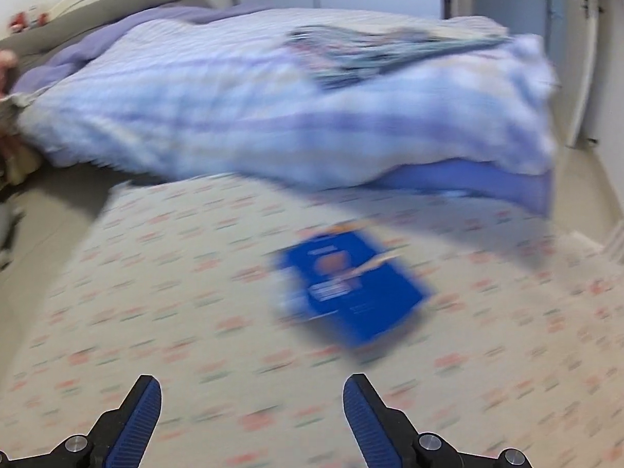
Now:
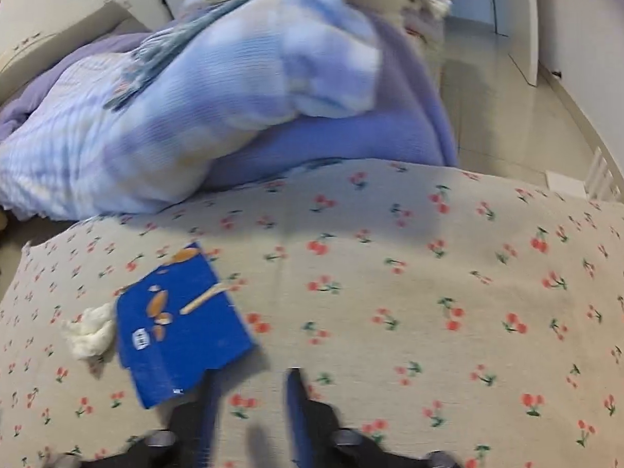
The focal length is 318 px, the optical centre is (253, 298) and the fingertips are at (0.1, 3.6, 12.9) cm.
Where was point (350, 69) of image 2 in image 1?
[538, 148]
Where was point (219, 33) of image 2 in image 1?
[461, 75]
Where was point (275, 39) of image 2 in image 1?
[500, 105]
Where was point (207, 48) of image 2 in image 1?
[450, 82]
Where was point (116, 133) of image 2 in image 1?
[332, 107]
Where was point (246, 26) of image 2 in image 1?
[481, 82]
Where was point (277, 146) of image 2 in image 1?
[447, 170]
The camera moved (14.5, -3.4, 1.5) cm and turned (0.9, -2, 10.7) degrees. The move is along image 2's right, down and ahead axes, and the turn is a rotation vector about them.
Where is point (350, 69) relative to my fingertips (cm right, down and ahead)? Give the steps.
In image 1: (538, 148)
Lens distortion: too large to triangulate
Depth ≈ 12.2 cm
Right of the camera ≈ 4.8 cm
Down from the camera ≈ -11.3 cm
From the fingertips = (right, down, depth) - fingertips = (4.8, -11.3, 12.2) - (0.1, 3.6, 12.9) = (4.7, -14.9, -0.7) cm
Between the fingers? no
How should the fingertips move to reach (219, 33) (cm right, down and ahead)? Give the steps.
In image 1: (461, 75)
Lens distortion: too large to triangulate
Depth ≈ 13.6 cm
Right of the camera ≈ -2.0 cm
Down from the camera ≈ -15.4 cm
From the fingertips = (right, down, depth) - fingertips = (-2.0, -15.4, 13.6) - (0.1, 3.6, 12.9) = (-2.1, -19.0, 0.7) cm
Between the fingers? no
